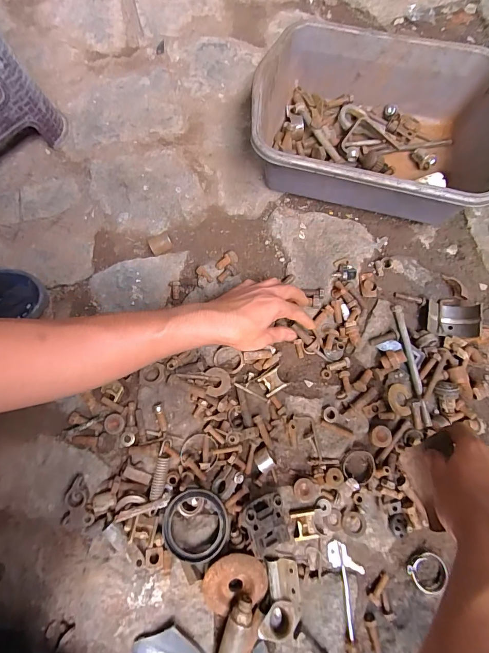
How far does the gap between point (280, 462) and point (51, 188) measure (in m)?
0.525

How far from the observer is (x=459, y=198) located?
398mm

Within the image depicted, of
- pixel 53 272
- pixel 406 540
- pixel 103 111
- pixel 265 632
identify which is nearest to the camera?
pixel 265 632

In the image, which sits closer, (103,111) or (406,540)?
(406,540)

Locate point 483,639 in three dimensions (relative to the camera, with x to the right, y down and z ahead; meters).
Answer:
(0.106, 0.137, 0.170)

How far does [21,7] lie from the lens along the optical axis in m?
0.617

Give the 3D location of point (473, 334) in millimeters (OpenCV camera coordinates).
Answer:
(307, 8, 466)

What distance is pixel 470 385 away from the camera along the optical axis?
455mm

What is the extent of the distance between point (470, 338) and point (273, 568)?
1.227 ft

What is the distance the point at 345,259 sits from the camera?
491mm

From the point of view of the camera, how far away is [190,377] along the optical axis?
47.0 cm

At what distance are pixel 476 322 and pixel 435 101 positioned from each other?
13.80 inches

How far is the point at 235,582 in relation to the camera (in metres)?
0.426

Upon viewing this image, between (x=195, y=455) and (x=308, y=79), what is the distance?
1.948ft

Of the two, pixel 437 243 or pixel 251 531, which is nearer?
pixel 251 531

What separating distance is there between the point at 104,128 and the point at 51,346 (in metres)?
0.436

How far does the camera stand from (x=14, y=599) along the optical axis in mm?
423

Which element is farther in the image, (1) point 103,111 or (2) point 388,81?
(1) point 103,111

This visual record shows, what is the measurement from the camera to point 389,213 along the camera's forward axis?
1.647ft

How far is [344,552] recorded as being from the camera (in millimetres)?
422

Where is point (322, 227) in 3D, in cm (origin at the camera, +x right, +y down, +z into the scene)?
(11.9, -15.1, 50.9)

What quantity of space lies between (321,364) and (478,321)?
0.708 feet

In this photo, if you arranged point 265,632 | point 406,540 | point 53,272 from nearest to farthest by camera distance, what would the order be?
point 265,632
point 406,540
point 53,272
